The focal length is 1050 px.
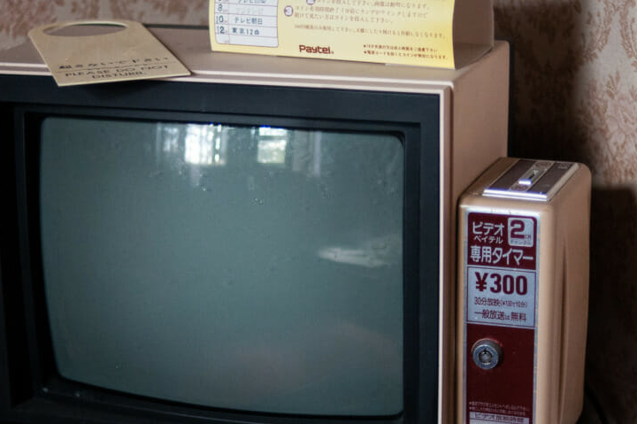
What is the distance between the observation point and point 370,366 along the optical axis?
1106mm

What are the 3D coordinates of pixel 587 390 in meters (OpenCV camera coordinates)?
(0.34, 0.23, 1.34)

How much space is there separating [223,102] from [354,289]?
23 centimetres

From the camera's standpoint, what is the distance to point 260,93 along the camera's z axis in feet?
3.39

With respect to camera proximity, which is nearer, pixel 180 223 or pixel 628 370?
pixel 180 223

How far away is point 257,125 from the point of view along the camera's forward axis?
1.05 m

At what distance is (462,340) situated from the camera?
1.04 metres

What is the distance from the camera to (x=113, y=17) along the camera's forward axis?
1518 millimetres

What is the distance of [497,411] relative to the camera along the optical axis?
105 cm

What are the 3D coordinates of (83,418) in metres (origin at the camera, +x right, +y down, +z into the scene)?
(-0.27, 0.24, 1.19)

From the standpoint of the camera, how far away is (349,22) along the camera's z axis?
1079 mm

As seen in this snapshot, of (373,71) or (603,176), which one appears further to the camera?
(603,176)

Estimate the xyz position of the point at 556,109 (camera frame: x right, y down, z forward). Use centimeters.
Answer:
(30, -13, 134)

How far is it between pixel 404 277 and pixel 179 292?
0.26 m

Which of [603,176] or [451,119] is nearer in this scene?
[451,119]

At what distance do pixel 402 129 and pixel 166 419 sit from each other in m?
0.43

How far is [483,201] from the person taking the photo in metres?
1.00

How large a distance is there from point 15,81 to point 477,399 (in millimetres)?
581

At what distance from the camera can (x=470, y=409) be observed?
106 cm

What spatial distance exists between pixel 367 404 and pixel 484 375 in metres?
0.14

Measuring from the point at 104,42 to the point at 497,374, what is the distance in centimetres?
55
